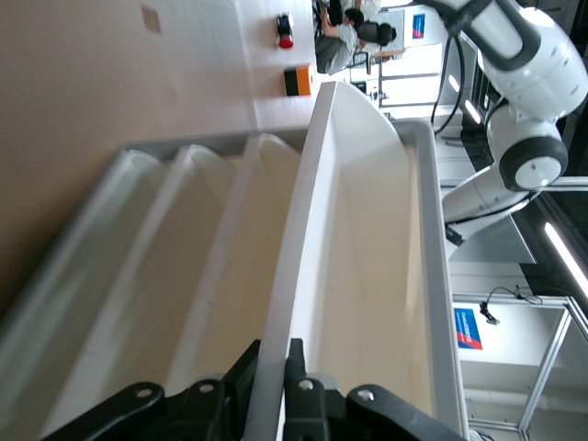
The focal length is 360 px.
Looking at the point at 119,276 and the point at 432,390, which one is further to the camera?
the point at 119,276

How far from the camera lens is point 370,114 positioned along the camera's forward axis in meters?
0.27

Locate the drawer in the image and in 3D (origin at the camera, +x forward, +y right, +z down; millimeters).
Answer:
[367, 230], at (311, 62, 5)

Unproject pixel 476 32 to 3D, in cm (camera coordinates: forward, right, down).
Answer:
(44.9, 22.8, -24.4)

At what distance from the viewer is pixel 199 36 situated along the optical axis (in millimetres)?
496

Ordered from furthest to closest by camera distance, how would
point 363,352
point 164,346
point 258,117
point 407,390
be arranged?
point 258,117 → point 363,352 → point 407,390 → point 164,346

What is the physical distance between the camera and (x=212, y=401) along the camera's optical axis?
105 mm

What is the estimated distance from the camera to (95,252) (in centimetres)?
28.4

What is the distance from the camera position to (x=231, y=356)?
0.680 feet

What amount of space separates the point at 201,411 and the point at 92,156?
0.941ft

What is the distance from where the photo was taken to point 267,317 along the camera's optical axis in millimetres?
153

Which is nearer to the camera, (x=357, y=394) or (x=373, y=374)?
(x=357, y=394)

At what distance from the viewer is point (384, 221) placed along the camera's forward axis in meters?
0.30

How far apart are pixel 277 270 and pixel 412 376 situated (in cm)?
14.4

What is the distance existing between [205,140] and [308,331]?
0.659 feet

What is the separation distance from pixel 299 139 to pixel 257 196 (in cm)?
6.8

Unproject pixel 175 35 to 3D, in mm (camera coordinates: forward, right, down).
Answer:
(435, -150, -233)

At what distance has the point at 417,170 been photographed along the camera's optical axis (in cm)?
25.0
